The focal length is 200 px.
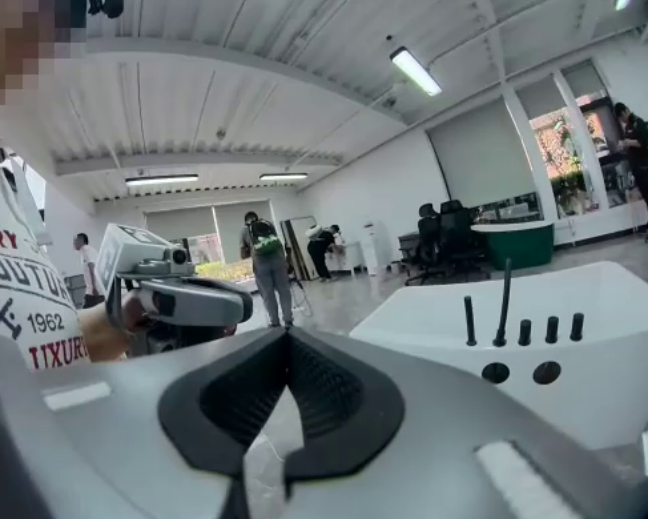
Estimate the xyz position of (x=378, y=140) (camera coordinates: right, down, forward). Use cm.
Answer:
(118.8, -237.6, 364.6)

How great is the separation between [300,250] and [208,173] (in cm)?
284.7

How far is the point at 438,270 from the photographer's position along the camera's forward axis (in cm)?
315.9

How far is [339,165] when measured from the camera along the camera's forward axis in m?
4.43

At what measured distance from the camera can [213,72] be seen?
1.21 meters

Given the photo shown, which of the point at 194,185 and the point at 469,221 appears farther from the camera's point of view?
the point at 194,185

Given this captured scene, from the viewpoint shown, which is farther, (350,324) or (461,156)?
(461,156)

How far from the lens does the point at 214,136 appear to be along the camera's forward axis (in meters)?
2.25

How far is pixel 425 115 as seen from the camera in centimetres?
289.8

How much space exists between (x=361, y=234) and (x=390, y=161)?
1.70m

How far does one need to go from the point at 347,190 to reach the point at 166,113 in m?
3.96

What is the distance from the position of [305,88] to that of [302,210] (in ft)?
12.79

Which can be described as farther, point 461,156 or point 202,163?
point 461,156

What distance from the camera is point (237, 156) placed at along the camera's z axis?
2920mm

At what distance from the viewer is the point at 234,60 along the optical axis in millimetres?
1074

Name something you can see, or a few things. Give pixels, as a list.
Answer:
- tub [604, 359]

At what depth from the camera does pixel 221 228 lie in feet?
14.22

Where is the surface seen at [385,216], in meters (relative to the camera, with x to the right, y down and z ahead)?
(1.338, -0.907, 4.247)
